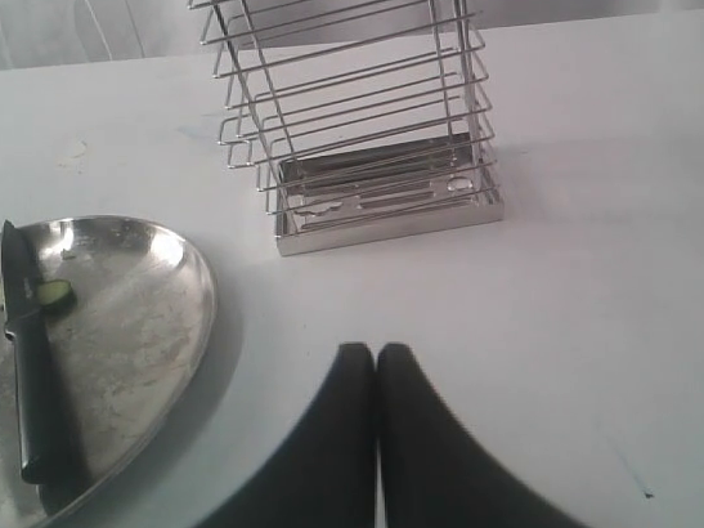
### camera to pixel (693, 423) distance pls
A: 186mm
B: 284mm
C: 434mm
B: 284mm

### From the camera's point of view, is pixel (299, 147) more than 300mm away?
A: No
B: Yes
B: Yes

### Tell me which of pixel (140, 325) and pixel (362, 59) is more distant from the lens.
A: pixel (362, 59)
B: pixel (140, 325)
A: pixel (362, 59)

### What's the distance from my viewpoint to pixel (667, 393)?
A: 445mm
B: 996mm
C: 297mm
D: 666mm
C: 297mm

